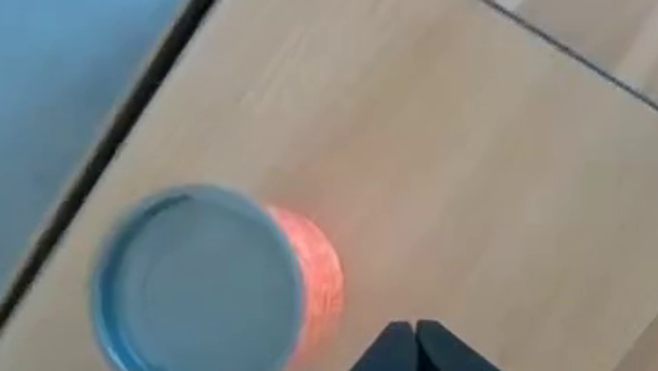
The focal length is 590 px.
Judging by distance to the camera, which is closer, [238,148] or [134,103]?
[238,148]

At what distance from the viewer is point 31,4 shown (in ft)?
4.52

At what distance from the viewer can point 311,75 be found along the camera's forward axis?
225 millimetres

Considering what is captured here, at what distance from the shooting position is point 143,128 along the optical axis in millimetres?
239

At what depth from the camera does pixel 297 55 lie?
228 millimetres

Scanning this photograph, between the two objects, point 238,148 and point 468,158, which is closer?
point 468,158

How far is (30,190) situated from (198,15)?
1.22 metres

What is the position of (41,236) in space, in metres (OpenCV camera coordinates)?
(-0.132, 0.024, 0.276)

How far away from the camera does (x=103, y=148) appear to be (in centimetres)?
27.1

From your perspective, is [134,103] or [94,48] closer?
[134,103]

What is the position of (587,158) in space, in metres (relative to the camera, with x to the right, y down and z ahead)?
(0.088, -0.009, 0.199)

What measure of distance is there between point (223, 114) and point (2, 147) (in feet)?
4.31

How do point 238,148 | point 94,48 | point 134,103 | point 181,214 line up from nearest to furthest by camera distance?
point 181,214
point 238,148
point 134,103
point 94,48

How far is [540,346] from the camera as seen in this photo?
0.20 m

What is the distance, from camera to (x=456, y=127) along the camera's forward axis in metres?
0.21

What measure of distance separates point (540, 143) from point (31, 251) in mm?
227

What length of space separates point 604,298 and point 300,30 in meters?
0.14

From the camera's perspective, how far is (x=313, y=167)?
0.22m

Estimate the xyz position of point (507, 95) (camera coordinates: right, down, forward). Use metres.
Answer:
(0.062, -0.031, 0.208)

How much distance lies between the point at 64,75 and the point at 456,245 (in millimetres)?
1311

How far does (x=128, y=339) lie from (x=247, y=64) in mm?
112

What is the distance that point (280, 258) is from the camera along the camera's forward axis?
0.16 m

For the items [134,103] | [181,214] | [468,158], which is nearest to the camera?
[181,214]
